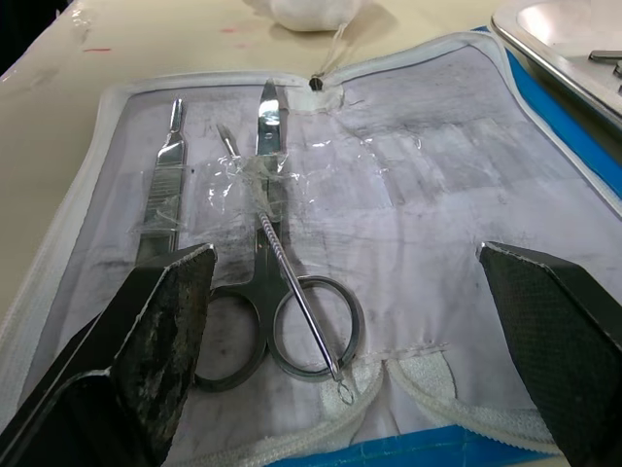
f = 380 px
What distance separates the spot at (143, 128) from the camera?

157 mm

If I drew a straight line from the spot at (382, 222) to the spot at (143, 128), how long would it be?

110 mm

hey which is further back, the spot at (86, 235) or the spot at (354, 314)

The spot at (86, 235)

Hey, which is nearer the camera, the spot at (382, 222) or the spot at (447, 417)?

The spot at (447, 417)

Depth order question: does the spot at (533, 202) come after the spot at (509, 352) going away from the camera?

Yes

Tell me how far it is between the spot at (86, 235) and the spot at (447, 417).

116 mm

